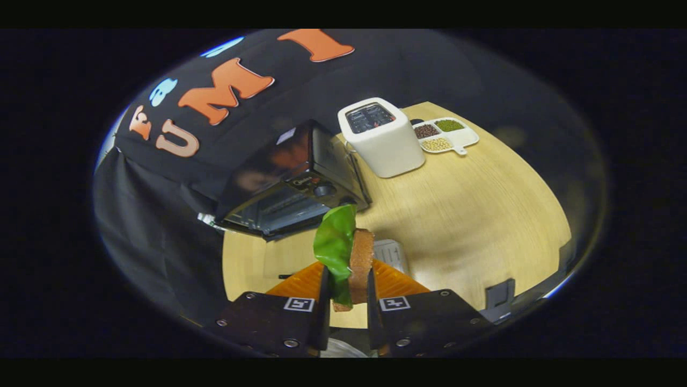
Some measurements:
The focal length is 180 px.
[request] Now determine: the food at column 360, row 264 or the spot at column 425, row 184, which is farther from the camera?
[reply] My answer is the spot at column 425, row 184.
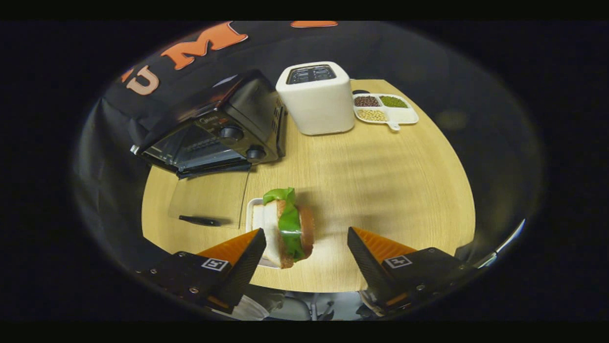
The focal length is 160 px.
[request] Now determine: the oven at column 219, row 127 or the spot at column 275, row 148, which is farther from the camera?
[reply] My answer is the spot at column 275, row 148.
